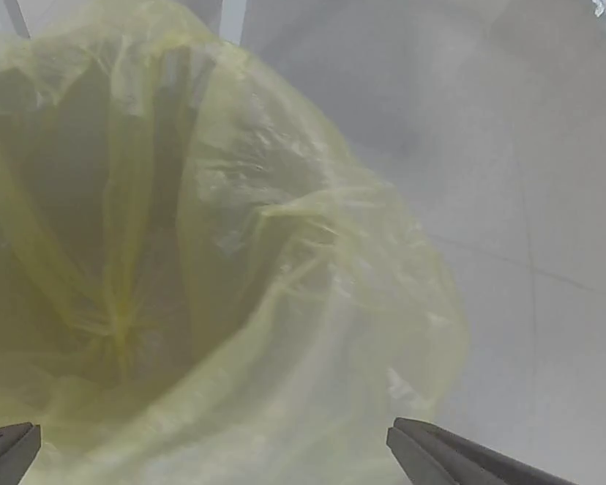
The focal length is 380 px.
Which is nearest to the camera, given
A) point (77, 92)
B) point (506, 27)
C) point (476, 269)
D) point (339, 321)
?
point (339, 321)

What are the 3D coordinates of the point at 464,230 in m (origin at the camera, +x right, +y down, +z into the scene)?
(0.211, -0.015, 0.494)

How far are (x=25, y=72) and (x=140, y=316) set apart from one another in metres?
0.228

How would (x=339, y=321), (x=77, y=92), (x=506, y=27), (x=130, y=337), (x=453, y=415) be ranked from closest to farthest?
(x=339, y=321) → (x=77, y=92) → (x=130, y=337) → (x=453, y=415) → (x=506, y=27)

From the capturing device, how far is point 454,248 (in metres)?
0.478

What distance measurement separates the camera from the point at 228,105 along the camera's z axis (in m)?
0.178

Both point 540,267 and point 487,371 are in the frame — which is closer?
point 487,371

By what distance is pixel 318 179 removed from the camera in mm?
167

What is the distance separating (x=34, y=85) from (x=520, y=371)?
556mm

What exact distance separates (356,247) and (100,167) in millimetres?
164

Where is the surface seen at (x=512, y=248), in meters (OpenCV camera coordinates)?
(0.289, 0.009, 0.508)

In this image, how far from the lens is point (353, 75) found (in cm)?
55.0

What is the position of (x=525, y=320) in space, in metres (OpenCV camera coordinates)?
(0.292, 0.098, 0.472)

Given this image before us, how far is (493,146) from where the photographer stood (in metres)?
0.577

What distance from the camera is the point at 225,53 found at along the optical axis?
0.582 ft

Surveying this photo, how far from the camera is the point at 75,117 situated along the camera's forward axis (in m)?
0.178

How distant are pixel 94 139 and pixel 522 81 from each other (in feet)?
2.577

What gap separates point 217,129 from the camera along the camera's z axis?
0.183 meters

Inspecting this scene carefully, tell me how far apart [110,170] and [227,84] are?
0.099 meters

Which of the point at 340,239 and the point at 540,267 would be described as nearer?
the point at 340,239

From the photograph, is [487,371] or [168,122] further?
[487,371]

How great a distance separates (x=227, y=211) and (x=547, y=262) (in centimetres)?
51.3

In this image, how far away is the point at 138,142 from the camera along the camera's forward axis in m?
0.203
